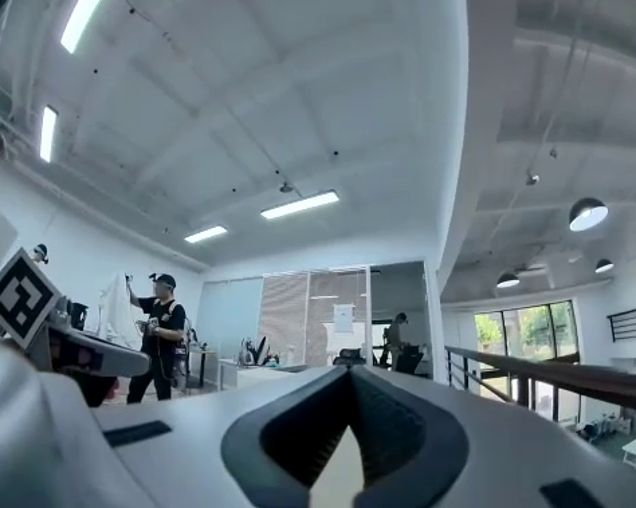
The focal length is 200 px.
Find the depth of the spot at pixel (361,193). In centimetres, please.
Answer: ~343.5 centimetres
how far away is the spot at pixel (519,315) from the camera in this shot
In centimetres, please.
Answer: ~383.9 centimetres
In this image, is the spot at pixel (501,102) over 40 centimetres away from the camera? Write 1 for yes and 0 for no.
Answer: 1
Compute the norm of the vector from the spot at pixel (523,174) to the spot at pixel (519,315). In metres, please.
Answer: ~4.269 metres
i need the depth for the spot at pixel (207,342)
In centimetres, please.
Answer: ~416.3 centimetres
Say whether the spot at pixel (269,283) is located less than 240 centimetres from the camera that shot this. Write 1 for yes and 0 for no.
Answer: 0
